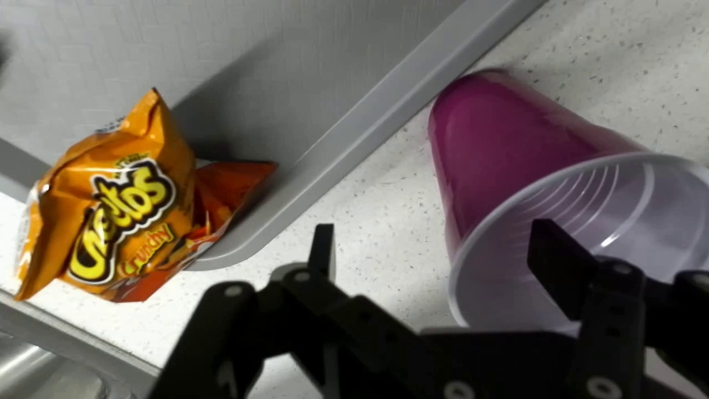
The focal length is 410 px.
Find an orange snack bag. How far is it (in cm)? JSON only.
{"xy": [121, 216], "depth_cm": 16.5}
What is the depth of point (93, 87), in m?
0.20
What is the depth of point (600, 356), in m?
0.08
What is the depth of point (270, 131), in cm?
21.6
